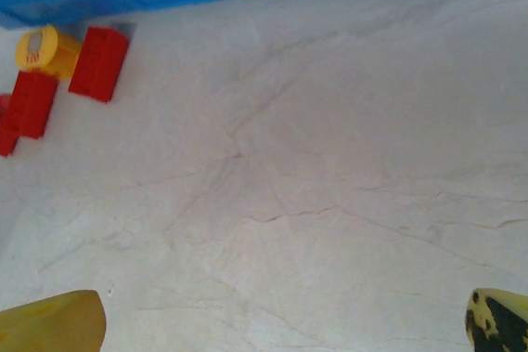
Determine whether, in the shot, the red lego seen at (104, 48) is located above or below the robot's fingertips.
Above.
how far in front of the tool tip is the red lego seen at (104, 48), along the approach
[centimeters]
Around 26.3 centimeters.
